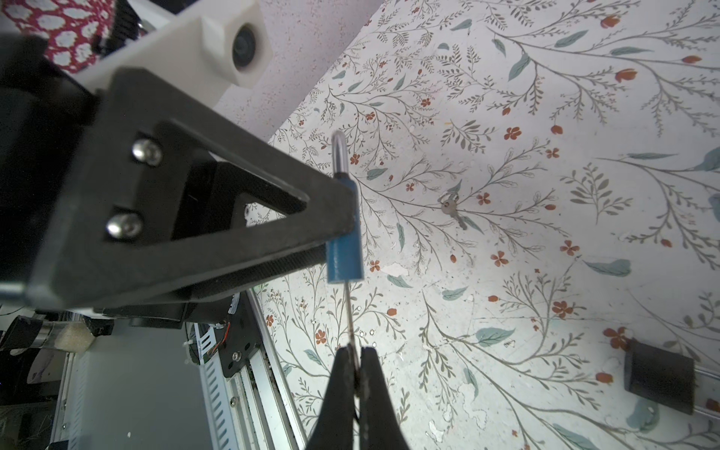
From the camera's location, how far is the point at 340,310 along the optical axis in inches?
12.04

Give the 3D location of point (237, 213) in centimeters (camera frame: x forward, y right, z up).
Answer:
(13.4, -6.4, 0.3)

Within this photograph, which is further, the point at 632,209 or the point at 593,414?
the point at 632,209

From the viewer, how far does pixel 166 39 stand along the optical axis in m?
0.11

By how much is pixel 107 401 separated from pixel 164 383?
6.98 inches

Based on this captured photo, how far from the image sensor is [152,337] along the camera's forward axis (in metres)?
0.48

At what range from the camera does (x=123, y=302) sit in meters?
0.07

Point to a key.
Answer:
(349, 311)

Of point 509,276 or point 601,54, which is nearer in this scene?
point 509,276

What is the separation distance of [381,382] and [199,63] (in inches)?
5.95

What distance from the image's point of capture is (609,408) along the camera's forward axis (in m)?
0.17

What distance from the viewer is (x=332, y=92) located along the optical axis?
1.597ft

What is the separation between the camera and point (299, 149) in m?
0.47

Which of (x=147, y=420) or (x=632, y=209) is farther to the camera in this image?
(x=147, y=420)

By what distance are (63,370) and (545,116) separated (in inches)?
42.24

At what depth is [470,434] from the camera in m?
0.21

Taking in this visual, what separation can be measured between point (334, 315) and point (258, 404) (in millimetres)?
142

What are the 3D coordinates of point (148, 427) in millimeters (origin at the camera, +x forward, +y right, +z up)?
(388, -323, -301)
